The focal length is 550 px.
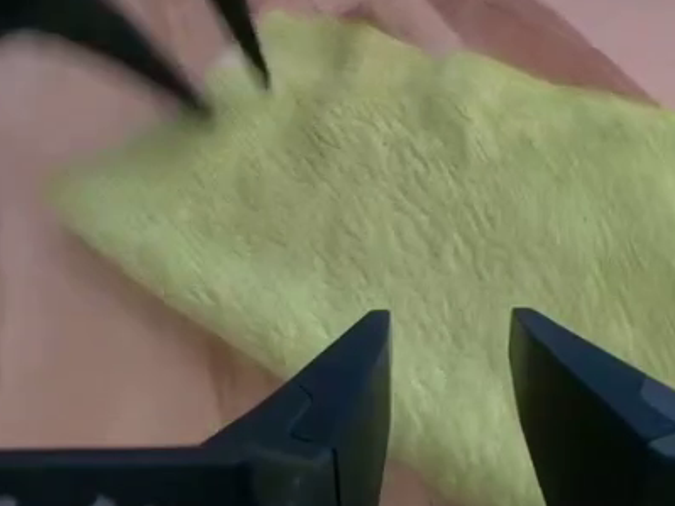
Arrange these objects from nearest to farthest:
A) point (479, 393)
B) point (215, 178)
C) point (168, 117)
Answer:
point (479, 393)
point (215, 178)
point (168, 117)

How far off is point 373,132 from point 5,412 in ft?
0.570

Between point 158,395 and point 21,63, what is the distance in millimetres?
276

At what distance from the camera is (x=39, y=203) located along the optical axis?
27.8cm

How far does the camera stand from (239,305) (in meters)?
0.205

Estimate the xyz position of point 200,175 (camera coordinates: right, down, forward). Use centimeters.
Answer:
(-6.0, -3.5, 25.2)

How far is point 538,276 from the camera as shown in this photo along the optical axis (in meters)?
0.171

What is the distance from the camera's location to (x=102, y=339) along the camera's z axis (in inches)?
8.60

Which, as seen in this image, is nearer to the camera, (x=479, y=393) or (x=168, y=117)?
(x=479, y=393)

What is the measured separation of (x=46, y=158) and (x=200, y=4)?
12.7 centimetres

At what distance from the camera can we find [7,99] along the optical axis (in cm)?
34.7

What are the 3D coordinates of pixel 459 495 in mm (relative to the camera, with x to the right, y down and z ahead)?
(33, 65, 146)

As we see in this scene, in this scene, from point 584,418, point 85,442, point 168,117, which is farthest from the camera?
point 168,117

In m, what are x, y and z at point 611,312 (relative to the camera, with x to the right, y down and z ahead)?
(0.082, 0.018, 0.156)

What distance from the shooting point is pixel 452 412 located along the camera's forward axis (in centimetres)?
15.8

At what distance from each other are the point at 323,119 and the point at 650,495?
0.699 feet

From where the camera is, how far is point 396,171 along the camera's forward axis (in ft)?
0.706

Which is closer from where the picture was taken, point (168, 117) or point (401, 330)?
point (401, 330)

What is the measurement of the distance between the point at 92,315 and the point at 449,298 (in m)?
0.141

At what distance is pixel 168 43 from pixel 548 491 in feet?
1.035

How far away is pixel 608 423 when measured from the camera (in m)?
0.062

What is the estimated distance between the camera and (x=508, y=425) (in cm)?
15.0
